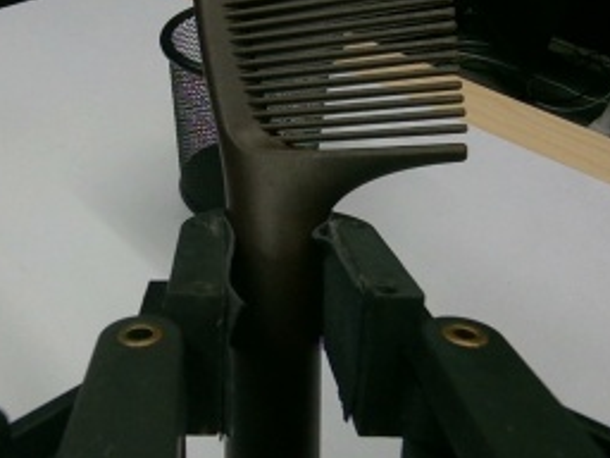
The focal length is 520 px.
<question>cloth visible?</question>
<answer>no</answer>
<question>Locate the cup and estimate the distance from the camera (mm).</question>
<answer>x=196, y=118, 253 mm</answer>
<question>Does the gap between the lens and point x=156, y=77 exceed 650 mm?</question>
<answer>no</answer>
